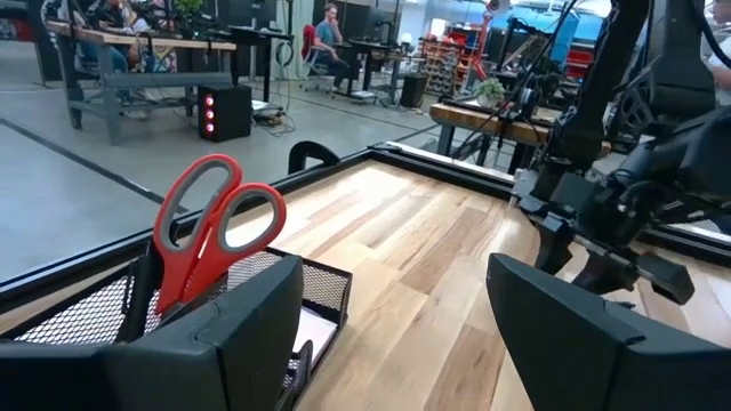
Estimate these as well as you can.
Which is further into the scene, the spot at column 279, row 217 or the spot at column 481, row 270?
The spot at column 481, row 270 sits farther back.
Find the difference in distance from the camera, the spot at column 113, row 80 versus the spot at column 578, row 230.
It's 8.4 ft farther away.
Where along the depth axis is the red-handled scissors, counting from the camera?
I'd estimate 0.7 ft.
